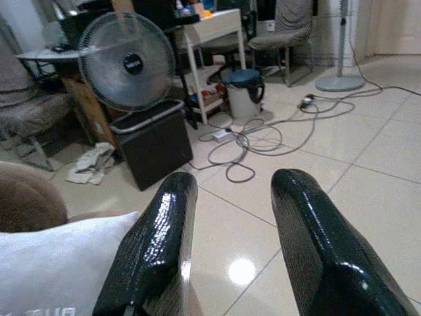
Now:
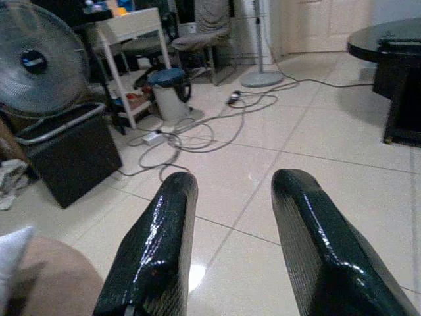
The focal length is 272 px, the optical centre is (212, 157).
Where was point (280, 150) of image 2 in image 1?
[351, 163]
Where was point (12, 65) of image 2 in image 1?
[116, 66]
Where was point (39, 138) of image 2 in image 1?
[129, 129]
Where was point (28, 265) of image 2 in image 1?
hidden
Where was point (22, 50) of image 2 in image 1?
[124, 53]
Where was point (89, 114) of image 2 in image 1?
[171, 111]
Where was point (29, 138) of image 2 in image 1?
[122, 128]
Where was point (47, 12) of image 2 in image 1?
[146, 19]
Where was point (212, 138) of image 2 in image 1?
[280, 142]
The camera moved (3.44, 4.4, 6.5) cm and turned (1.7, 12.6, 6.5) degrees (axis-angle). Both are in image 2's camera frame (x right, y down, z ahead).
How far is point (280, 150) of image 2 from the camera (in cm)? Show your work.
Same point in image 1: (351, 163)
Lens distortion: small
Corrected for the turn = (351, 163) rotated by (-1.7, -12.6, -6.5) degrees = (283, 159)
Shift in y = 159 - 150 = 9 px, too small to triangulate
Depth by eye ≈ 133.0 cm
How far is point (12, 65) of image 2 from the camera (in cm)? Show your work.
Same point in image 1: (116, 66)
Lens distortion: small
Corrected for the turn = (116, 66) rotated by (-1.7, -12.6, -6.5) degrees = (32, 81)
Shift in x = 32 - 12 = 20 px
Pixels from centre = 32 - 212 = -180 px
Depth = (focal length * move right - pixels from centre * move ahead) / shift = (272 * 3.44 - (-180) * 6.5) / 20 = (935.68 - (-1170)) / 20 = 2105.68 / 20 = 105.3 cm
